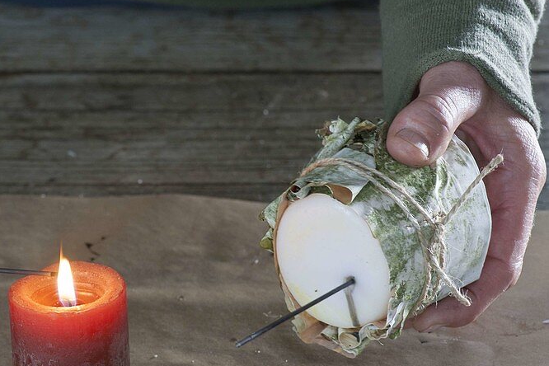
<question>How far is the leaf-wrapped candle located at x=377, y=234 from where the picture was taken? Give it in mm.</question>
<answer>I'd estimate 701 millimetres.</answer>
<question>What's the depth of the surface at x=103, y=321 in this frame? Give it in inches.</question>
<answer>It's roughly 27.5 inches from the lens.</answer>
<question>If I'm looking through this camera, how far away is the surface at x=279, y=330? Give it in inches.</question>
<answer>I'd say 32.4 inches.</answer>
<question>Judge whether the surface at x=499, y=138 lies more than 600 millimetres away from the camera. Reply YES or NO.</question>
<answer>YES.</answer>
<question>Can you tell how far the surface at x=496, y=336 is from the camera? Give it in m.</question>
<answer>Roughly 0.807 metres from the viewpoint.</answer>
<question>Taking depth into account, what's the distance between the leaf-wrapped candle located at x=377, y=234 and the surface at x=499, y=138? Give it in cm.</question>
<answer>My estimate is 12.4 centimetres.</answer>
